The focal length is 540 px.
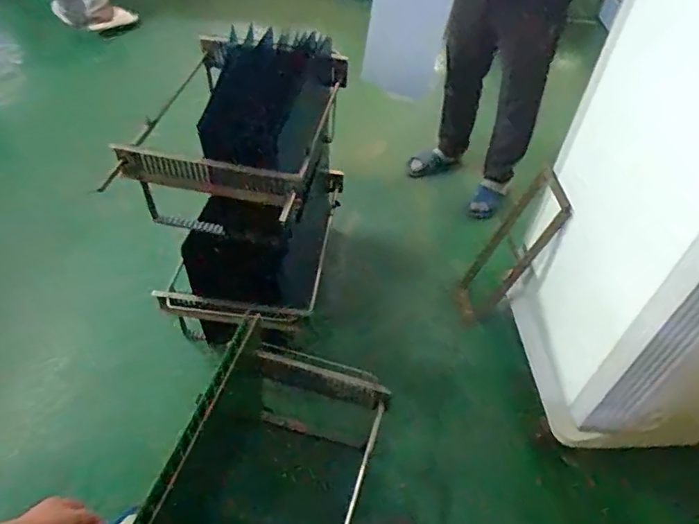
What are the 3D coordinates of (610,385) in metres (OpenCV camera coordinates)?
(0.588, 0.277, 1.224)

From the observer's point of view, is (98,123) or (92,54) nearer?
(92,54)

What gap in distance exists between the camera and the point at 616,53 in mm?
1216

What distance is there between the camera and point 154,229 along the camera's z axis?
4.614 ft

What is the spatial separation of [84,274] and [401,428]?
3.418 ft

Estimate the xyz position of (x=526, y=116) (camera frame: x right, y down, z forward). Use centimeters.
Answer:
(70.0, -57.4, 214.7)

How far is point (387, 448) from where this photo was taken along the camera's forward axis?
169.3 centimetres

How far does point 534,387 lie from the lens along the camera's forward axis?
1.588 meters

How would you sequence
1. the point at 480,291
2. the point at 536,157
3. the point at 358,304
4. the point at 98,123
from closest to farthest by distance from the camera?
the point at 98,123
the point at 480,291
the point at 358,304
the point at 536,157

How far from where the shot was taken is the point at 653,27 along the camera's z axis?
115.6 centimetres

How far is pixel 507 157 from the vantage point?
7.266 ft

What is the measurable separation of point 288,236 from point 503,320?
72.2 centimetres

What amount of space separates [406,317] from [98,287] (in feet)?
3.136

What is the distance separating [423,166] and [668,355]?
1350 millimetres

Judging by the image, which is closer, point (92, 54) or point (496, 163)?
point (92, 54)

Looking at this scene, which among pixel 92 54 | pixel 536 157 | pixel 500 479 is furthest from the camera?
pixel 536 157

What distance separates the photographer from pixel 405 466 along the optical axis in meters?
1.648

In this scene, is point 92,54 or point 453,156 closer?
point 92,54

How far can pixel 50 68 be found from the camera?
1.039 metres

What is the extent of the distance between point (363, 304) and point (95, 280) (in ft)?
2.792

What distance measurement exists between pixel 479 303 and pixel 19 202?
1.316 m

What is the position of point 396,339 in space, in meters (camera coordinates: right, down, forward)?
(0.156, 0.258, 1.814)

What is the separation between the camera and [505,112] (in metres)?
2.146
